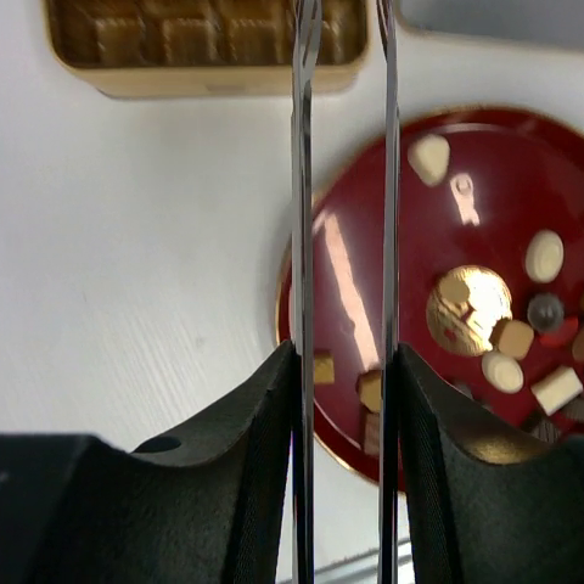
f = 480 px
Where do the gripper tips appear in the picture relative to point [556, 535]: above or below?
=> Above.
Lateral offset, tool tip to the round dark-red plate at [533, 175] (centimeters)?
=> Right 14.1 cm.
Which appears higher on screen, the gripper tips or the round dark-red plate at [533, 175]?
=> The round dark-red plate at [533, 175].
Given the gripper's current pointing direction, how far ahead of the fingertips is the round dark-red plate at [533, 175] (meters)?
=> 0.219 m.
